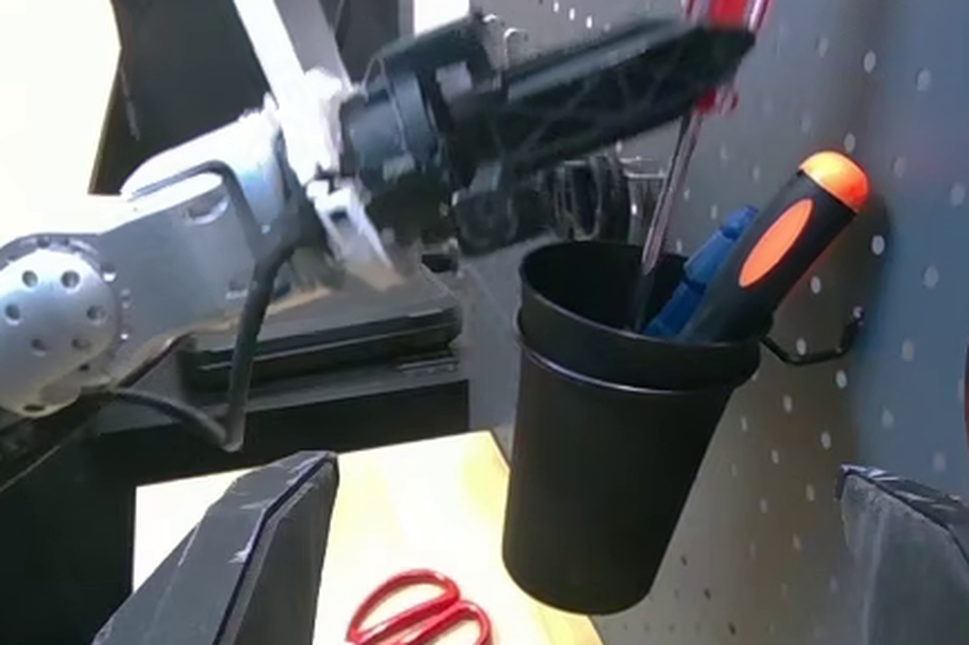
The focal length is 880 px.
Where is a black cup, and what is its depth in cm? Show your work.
Position in the image: (597, 465)
Endpoints: (517, 422), (713, 436)
Size in the image = √((713 - 517)² + (436 - 422)²) = 196 px
True size ≈ 6.5 cm
Distance = focal length · true size / size in the image = 880 · 6.5 / 196 = 29.2 cm
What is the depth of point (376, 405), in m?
1.018
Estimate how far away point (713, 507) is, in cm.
40.1
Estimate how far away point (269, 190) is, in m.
0.316
